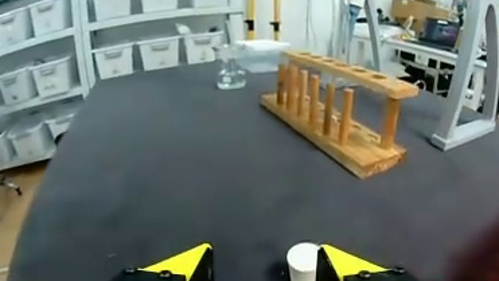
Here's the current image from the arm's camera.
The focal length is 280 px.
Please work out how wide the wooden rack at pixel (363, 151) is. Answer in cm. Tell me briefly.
Close to 9.9 cm.

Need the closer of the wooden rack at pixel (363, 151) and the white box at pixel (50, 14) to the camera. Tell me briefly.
The wooden rack is nearer.

